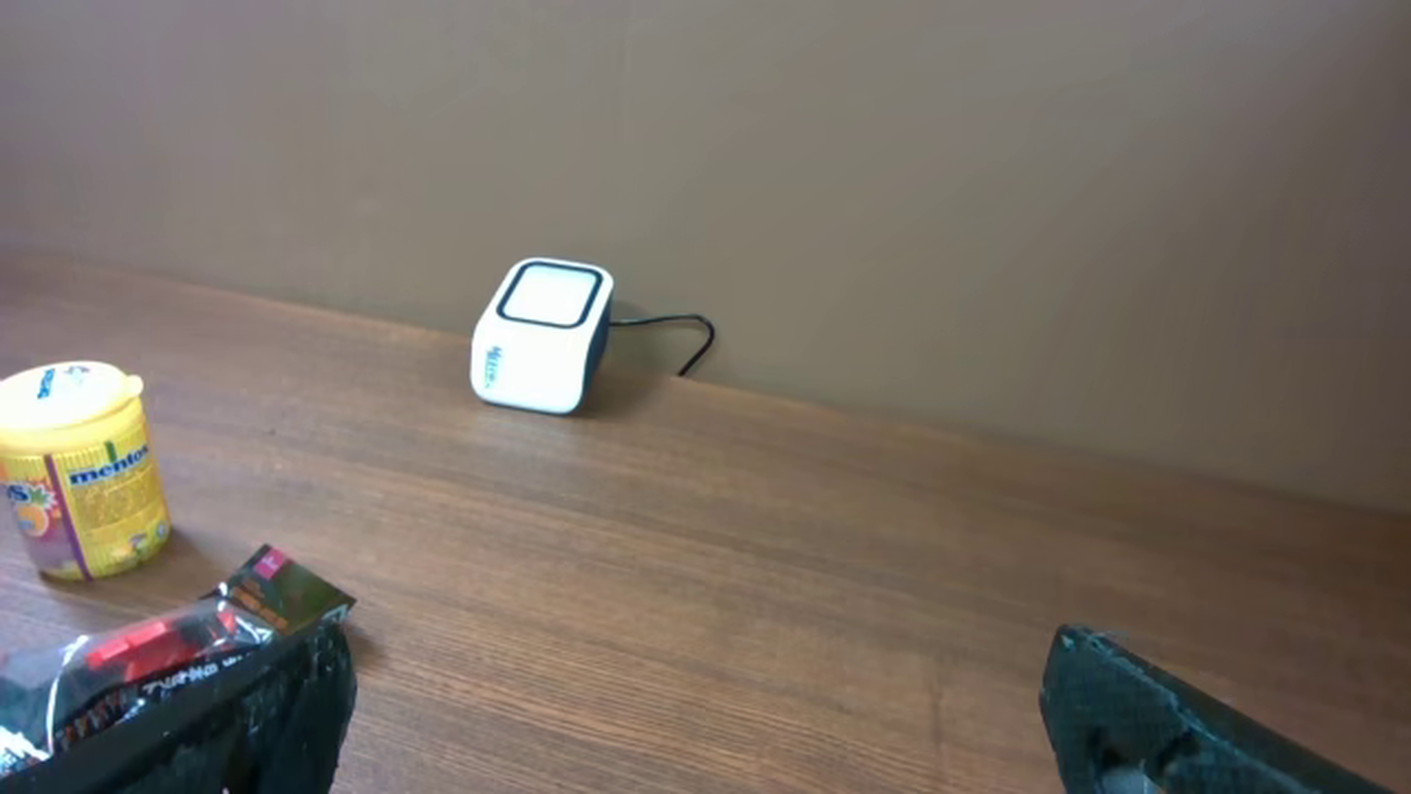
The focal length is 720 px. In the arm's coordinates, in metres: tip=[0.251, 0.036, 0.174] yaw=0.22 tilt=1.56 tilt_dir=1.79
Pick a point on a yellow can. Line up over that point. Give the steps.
Yellow can: pixel (76, 444)
Where the gripper would land: below the picture
Offset right in the picture ~ -0.266 m
Offset up in the picture ~ 0.203 m
Picture right, in the arm's axes = (cos(yaw), sin(yaw)) = (cos(0.22), sin(0.22)) = (0.976, 0.218)
Picture up, in the arm's axes = (-sin(yaw), cos(yaw)) = (-0.218, 0.976)
Move = offset right * picture right + offset up * picture up = -0.266 * (0.976, 0.218) + 0.203 * (-0.218, 0.976) = (-0.304, 0.140) m
Goal = tip + move = (0.251, 0.036) + (-0.304, 0.140) = (-0.053, 0.176) m
Distance to move = sqrt((-0.304)**2 + 0.140**2) = 0.335 m
Lined up before the move (within 0.02 m)? 0.335 >= 0.02, so no
